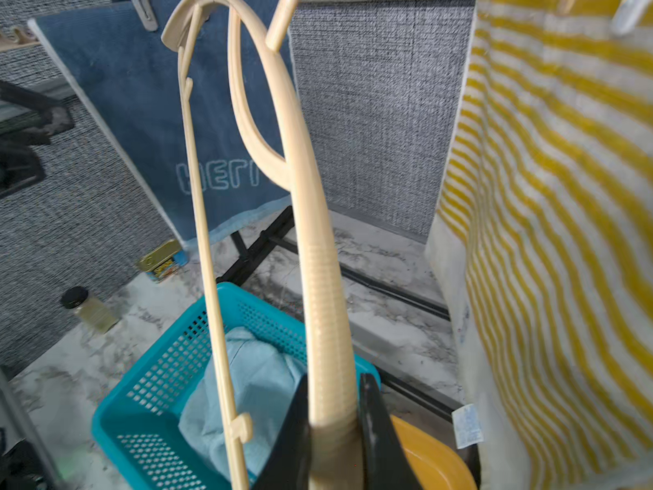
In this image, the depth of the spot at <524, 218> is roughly 20.9 cm.
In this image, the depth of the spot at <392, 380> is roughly 46.2 cm.
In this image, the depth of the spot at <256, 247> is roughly 68.9 cm.
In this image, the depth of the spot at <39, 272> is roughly 62.2 cm.
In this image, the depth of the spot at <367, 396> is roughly 7.7 cm.
